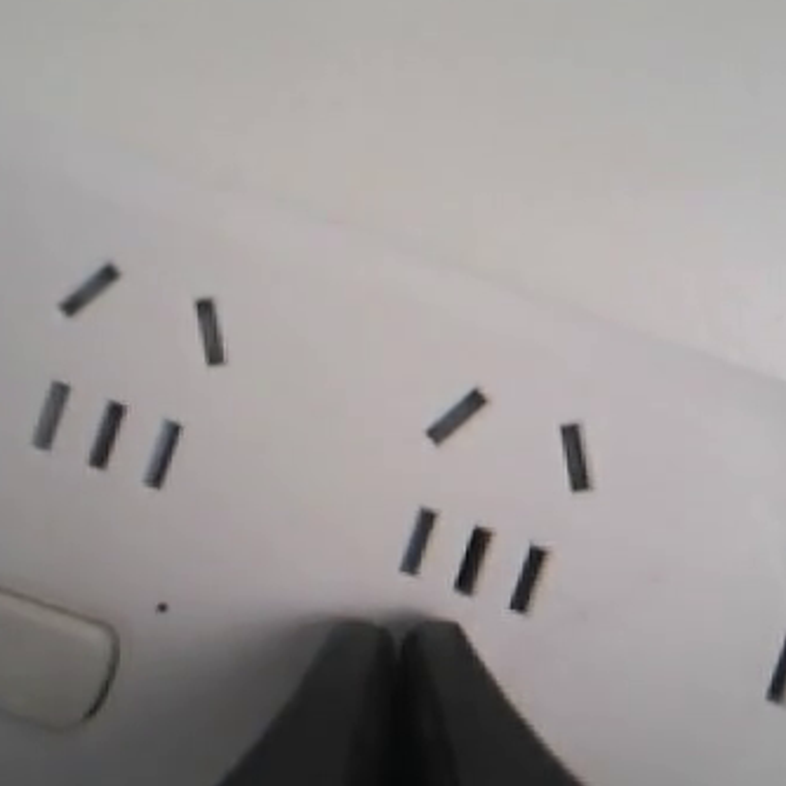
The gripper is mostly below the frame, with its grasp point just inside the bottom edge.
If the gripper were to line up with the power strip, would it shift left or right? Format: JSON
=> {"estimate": "left"}
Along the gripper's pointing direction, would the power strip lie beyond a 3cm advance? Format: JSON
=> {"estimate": false}
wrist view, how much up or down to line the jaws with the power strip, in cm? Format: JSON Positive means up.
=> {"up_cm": 3.0}
